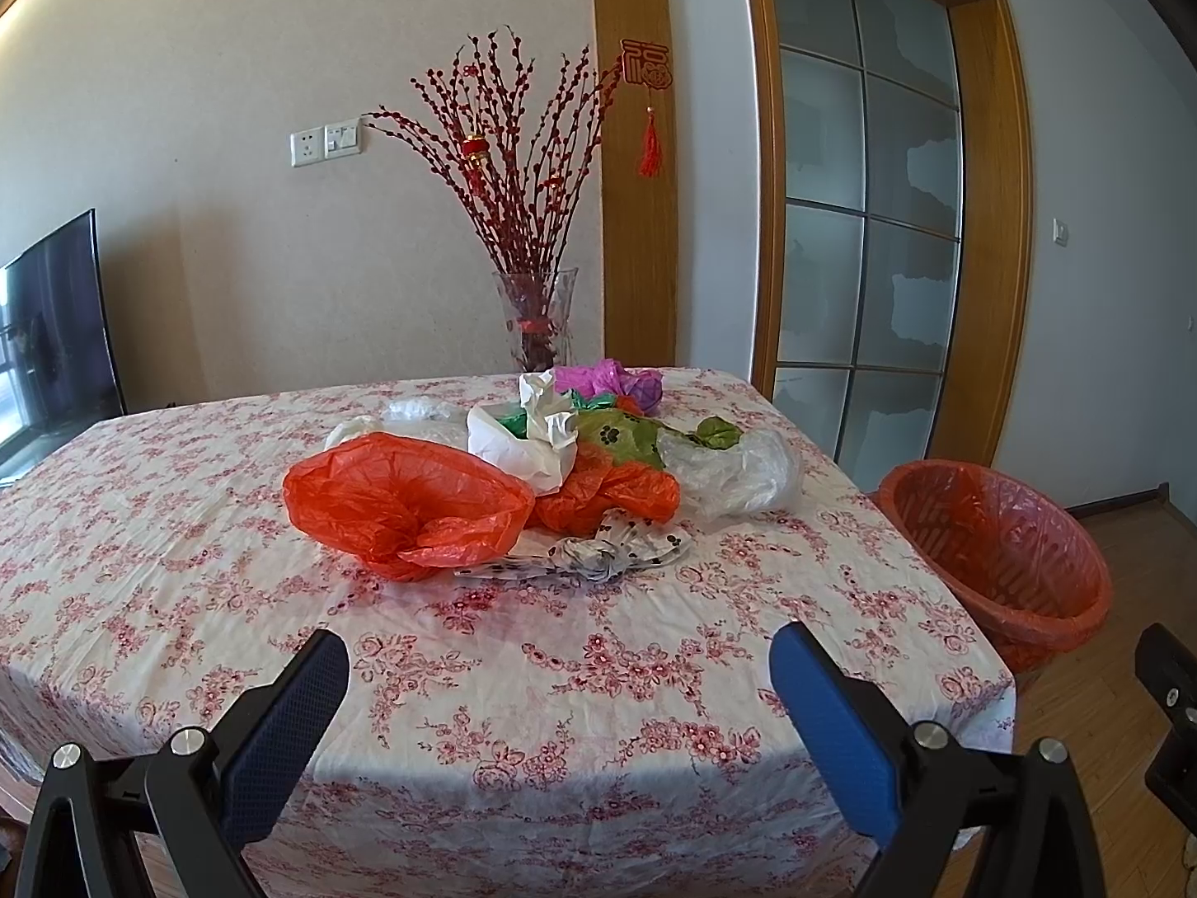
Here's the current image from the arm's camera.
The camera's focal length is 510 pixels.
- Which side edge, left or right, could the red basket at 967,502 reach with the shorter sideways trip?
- right
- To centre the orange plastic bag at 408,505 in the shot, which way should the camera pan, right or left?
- left
